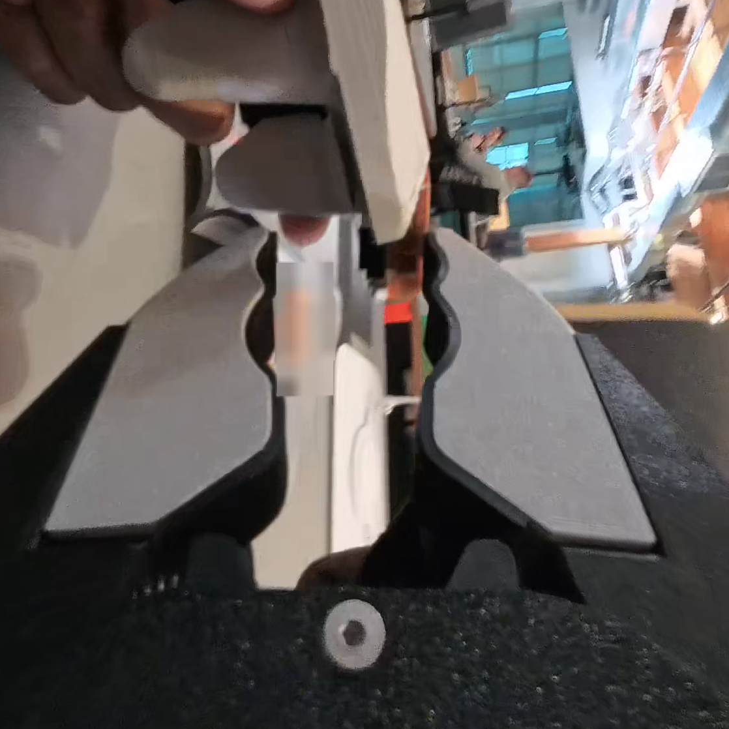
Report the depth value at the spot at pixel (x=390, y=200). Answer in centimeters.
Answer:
10 centimeters.
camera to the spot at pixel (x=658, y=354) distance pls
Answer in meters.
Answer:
0.55 meters.
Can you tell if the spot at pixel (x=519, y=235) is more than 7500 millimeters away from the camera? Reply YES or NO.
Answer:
NO.
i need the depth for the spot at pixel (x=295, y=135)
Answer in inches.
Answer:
6 inches.
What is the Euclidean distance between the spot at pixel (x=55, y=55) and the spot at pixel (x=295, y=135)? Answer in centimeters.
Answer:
7 centimeters.
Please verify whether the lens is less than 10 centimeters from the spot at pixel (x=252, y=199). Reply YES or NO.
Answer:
NO.
